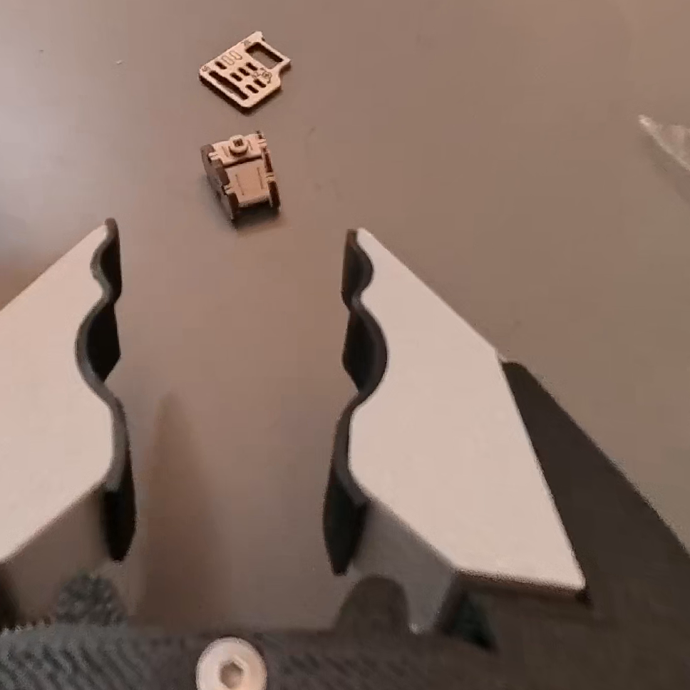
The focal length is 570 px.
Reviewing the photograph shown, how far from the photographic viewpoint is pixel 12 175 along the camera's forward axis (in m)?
0.183

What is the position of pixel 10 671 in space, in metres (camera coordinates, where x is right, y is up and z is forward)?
(-0.030, -0.028, 0.049)

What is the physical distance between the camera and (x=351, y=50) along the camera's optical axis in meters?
0.243

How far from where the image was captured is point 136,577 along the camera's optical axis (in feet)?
0.490

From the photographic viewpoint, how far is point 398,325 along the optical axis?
0.102 meters

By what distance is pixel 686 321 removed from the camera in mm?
222

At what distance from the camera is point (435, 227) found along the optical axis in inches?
8.47

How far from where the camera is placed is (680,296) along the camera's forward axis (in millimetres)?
226

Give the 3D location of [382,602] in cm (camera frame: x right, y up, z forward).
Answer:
(0.3, -2.5, 6.4)

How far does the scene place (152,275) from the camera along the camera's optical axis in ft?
0.596

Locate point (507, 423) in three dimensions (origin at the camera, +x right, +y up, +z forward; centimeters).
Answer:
(2.1, -1.0, 8.7)

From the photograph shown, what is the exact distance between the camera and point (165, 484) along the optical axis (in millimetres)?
160
